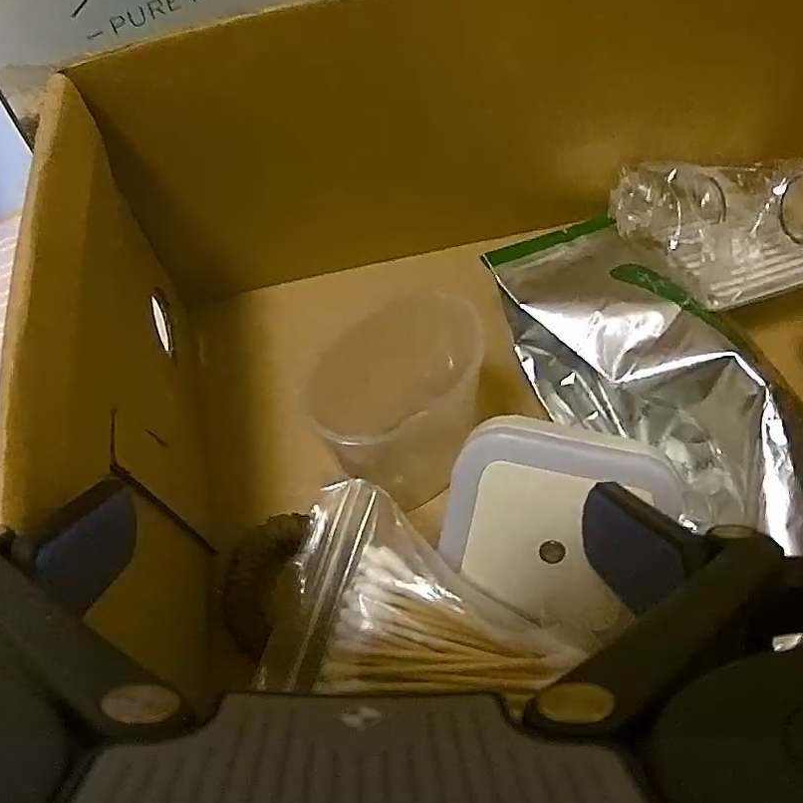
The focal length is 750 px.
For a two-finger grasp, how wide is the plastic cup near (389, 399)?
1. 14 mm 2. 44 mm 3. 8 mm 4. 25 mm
2. 44 mm

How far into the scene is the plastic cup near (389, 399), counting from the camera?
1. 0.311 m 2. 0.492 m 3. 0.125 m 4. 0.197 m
4. 0.197 m

